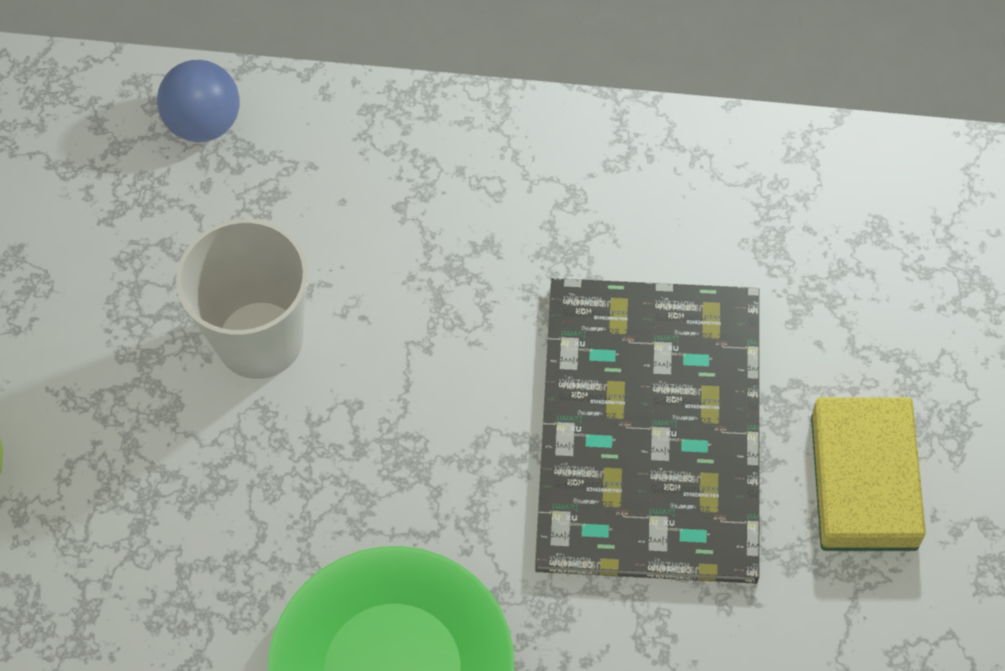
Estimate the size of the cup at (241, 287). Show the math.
Actual size ≈ 10.3 cm
Edges: (235, 372), (246, 218)
Size in the image = √((246 − 235)² + (372 − 218)²) = 154 px
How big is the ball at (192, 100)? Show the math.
Actual size ≈ 5.6 cm
Edges: (157, 100), (239, 100)
Size in the image = 239 − 157 = 82 px
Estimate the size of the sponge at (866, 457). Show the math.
Actual size ≈ 9.8 cm
Edges: (862, 397), (873, 550)
Size in the image = √((873 − 862)² + (550 − 397)²) = 153 px
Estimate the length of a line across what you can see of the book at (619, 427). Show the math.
Actual size ≈ 13.8 cm
Edges: (543, 424), (758, 435)
Size in the image = √((758 − 543)² + (435 − 424)²) = 215 px
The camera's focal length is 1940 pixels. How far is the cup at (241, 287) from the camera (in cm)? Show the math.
Distance from the camera = focal length × actual size / size in the image = 1940 × 10.3 / 154 = 129.8 cm
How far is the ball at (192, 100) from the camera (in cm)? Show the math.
Distance from the camera = focal length × actual size / size in the image = 1940 × 5.6 / 82 = 132.5 cm
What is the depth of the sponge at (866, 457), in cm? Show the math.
Distance from the camera = focal length × actual size / size in the image = 1940 × 9.8 / 153 = 124.3 cm
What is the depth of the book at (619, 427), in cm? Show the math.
Distance from the camera = focal length × actual size / size in the image = 1940 × 13.8 / 215 = 124.5 cm
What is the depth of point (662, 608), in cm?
120.1
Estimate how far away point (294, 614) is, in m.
1.185
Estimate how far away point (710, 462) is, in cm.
123.1
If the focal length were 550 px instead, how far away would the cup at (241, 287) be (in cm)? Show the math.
Distance from the camera = focal length × actual size / size in the image = 550 × 10.3 / 154 = 36.8 cm
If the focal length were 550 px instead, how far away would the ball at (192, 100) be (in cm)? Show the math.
Distance from the camera = focal length × actual size / size in the image = 550 × 5.6 / 82 = 37.6 cm
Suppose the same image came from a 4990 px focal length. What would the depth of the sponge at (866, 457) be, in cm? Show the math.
Distance from the camera = focal length × actual size / size in the image = 4990 × 9.8 / 153 = 319.6 cm
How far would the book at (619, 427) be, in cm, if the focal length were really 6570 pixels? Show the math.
Distance from the camera = focal length × actual size / size in the image = 6570 × 13.8 / 215 = 421.7 cm
